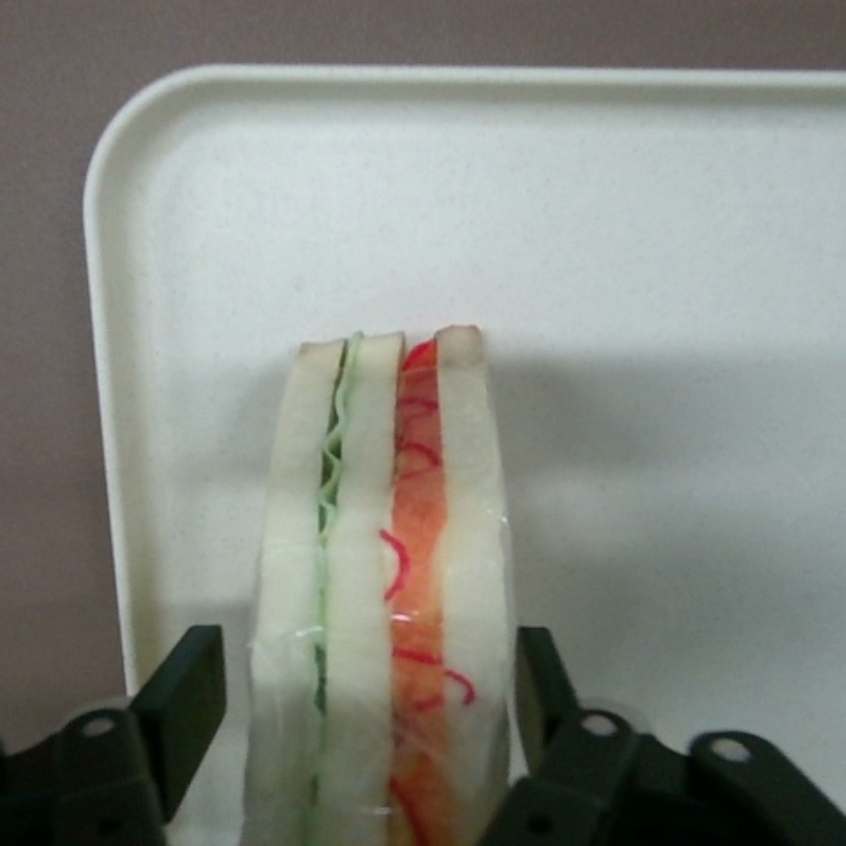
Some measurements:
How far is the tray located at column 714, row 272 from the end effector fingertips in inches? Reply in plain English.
The tray is 5.0 inches away.
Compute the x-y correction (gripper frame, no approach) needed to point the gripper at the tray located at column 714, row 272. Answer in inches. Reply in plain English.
Move the gripper 3.4 inches to the right and 3.6 inches up.
